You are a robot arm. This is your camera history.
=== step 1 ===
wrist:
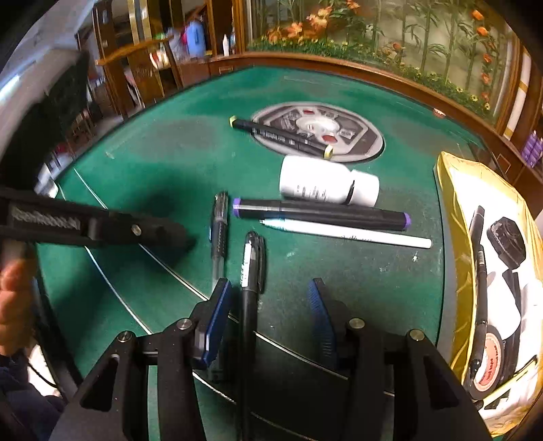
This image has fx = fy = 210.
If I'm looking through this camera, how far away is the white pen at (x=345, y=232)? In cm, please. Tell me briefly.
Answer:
The camera is 15.0 centimetres from the white pen at (x=345, y=232).
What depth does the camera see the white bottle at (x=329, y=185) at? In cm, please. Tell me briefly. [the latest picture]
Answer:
That's 14.9 centimetres.
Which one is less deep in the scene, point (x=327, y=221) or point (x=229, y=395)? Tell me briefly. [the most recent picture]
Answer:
Point (x=229, y=395).
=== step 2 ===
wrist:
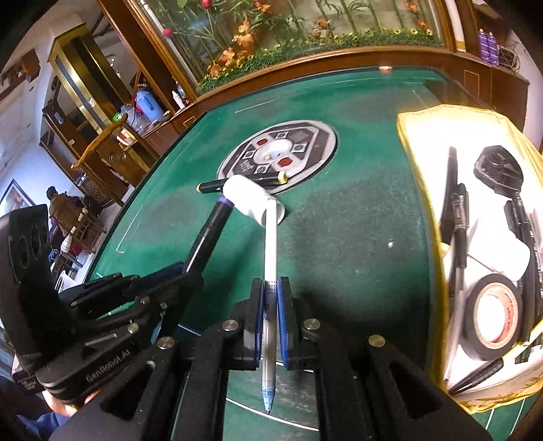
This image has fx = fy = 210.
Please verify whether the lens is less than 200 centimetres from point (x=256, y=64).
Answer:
Yes
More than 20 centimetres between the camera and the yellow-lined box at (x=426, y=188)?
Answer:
No
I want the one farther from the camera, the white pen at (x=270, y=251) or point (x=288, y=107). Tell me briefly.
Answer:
That would be point (x=288, y=107).
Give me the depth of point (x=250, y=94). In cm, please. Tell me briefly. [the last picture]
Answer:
It's roughly 60.3 centimetres from the lens.
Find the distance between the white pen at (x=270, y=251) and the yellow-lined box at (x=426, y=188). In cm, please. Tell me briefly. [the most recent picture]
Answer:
Around 12.5 centimetres, point to point.
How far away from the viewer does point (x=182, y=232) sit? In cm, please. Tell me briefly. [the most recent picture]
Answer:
I'd estimate 27.5 centimetres.
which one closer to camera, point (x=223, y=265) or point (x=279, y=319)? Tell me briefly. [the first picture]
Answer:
Pretty sure it's point (x=279, y=319).
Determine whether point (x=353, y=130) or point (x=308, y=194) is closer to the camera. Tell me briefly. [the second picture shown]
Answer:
That's point (x=308, y=194).
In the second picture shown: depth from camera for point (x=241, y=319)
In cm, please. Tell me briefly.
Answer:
Maybe 8.4 centimetres.
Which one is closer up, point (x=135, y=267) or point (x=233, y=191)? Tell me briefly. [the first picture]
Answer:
Point (x=135, y=267) is closer to the camera.
